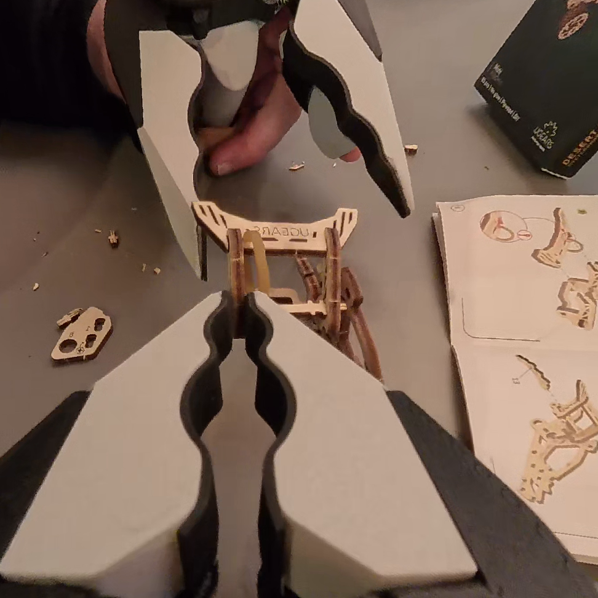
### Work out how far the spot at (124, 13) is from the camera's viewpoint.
20.9 cm

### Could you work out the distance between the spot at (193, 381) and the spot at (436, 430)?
4.5 cm

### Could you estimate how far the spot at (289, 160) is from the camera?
31.8 cm

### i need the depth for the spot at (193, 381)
9.4 cm

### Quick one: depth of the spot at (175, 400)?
8.8 cm

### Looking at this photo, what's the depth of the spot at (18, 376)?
20.4 cm

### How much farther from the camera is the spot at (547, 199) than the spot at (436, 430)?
17.9 cm

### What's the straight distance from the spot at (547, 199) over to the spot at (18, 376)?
26.6 cm

